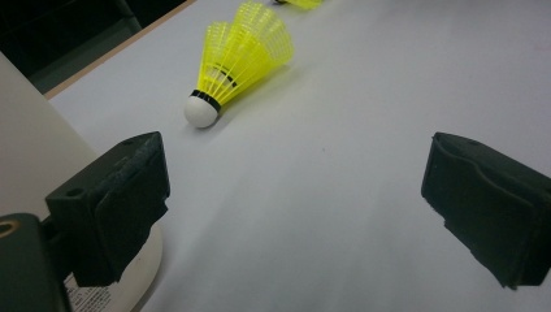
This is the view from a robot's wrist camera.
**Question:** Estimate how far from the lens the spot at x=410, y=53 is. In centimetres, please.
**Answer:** 24.0 cm or so.

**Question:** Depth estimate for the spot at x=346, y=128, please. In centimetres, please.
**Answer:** 19.5 cm from the camera.

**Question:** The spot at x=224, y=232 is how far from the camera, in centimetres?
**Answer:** Approximately 16.0 cm.

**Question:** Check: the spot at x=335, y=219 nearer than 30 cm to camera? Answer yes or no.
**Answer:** Yes.

